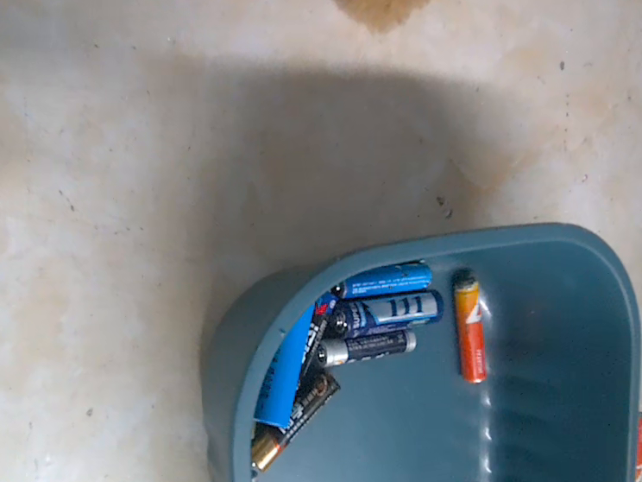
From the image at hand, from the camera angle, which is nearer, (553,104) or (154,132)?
(154,132)

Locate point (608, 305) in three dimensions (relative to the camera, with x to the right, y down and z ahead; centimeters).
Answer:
(10.5, 2.3, 21.8)

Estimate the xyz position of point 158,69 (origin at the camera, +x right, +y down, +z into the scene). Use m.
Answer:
(-0.054, -0.052, 0.197)

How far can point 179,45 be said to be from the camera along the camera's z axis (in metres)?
0.200

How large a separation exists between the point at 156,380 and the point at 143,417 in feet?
0.043

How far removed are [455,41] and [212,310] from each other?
0.476 ft

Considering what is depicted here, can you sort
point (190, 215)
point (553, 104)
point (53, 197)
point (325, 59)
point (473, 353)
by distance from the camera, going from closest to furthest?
point (53, 197), point (190, 215), point (325, 59), point (473, 353), point (553, 104)

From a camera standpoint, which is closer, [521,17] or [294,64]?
[294,64]

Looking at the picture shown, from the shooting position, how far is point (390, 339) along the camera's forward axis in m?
0.230

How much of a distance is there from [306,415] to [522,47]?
179mm

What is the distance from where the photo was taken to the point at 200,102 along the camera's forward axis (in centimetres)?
20.4

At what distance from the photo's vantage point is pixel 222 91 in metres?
0.207

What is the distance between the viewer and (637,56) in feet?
1.021

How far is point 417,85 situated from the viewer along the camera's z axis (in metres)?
0.246

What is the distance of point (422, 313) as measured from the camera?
0.234 metres

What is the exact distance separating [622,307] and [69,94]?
20.1 centimetres

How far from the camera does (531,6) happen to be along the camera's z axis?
0.275m

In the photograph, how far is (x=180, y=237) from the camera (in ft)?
0.661

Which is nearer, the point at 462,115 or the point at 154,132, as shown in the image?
the point at 154,132

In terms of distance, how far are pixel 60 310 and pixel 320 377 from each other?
9.6 centimetres

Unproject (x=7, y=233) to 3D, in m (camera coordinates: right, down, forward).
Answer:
(-0.097, -0.002, 0.176)

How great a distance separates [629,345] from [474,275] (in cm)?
6.5

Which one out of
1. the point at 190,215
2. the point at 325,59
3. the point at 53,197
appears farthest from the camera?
the point at 325,59
